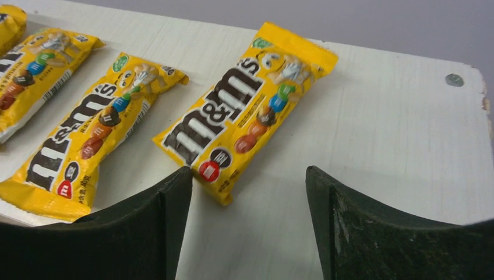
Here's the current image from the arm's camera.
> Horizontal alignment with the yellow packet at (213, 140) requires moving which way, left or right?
To grasp the yellow packet at (213, 140), the jaws have to slide left.
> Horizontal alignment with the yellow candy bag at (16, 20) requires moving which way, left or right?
To grasp the yellow candy bag at (16, 20), the jaws have to slide left.
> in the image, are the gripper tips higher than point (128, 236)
Yes.
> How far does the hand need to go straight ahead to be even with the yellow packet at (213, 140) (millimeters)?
The remaining forward travel before the fingers are even with the yellow packet at (213, 140) is 13 millimetres.
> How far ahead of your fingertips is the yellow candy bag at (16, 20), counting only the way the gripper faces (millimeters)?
For the fingertips to be even with the yellow candy bag at (16, 20), the arm must advance 136 millimetres.
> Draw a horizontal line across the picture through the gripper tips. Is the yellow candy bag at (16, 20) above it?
Yes.
